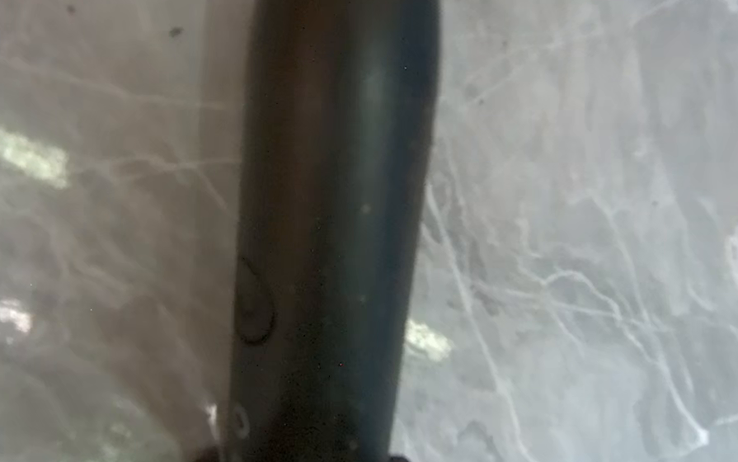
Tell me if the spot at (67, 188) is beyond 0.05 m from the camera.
yes
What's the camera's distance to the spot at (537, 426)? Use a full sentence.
The spot at (537, 426) appears at a camera distance of 0.117 m.
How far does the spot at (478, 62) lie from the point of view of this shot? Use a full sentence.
Along the camera's viewing axis, the spot at (478, 62) is 0.085 m out.
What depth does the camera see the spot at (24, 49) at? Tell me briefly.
The depth of the spot at (24, 49) is 0.065 m.
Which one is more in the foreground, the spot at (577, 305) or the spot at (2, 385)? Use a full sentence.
Between the spot at (577, 305) and the spot at (2, 385), the one closer to the camera is the spot at (2, 385).
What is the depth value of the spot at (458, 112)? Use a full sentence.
From the viewpoint of this photo, the spot at (458, 112) is 0.087 m away.
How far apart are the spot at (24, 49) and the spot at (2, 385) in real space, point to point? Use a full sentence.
The distance of the spot at (24, 49) from the spot at (2, 385) is about 0.048 m.
